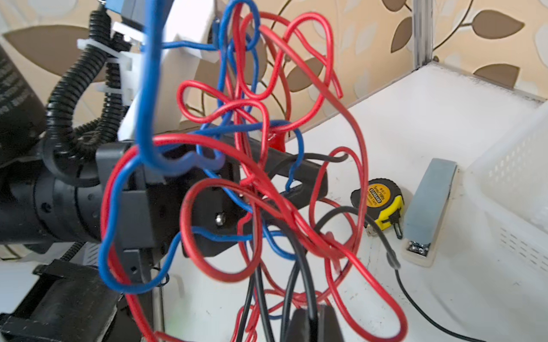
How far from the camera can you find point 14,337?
11.61 inches

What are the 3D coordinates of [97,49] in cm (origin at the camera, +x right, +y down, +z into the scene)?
(-9.2, -6.1, 16.6)

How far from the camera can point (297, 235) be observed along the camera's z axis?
0.118 metres

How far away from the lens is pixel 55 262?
342 millimetres

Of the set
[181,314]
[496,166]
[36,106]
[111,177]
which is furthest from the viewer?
[181,314]

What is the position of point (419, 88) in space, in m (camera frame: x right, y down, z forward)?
(0.330, -0.174, 0.606)

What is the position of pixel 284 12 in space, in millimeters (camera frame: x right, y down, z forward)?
(24, -295, 564)

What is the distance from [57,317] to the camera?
1.003 ft

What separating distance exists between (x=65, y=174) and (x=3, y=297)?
22.8 cm

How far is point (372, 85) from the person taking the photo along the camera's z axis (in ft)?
2.370

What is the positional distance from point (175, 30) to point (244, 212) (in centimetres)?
10.1

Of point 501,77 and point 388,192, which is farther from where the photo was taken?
point 501,77

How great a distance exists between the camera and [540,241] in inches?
8.55

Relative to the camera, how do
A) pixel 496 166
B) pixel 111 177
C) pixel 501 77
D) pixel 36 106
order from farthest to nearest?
pixel 501 77 → pixel 496 166 → pixel 36 106 → pixel 111 177

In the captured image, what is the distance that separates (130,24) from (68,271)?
279mm

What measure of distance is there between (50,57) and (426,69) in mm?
726

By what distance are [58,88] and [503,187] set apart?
40.9cm

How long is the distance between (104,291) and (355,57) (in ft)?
2.049

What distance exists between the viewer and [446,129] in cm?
49.1

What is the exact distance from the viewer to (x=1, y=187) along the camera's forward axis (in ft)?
0.593

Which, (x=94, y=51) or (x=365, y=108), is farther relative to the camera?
(x=365, y=108)

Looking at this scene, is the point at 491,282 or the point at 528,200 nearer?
the point at 491,282

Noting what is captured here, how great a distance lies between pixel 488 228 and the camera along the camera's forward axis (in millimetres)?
345
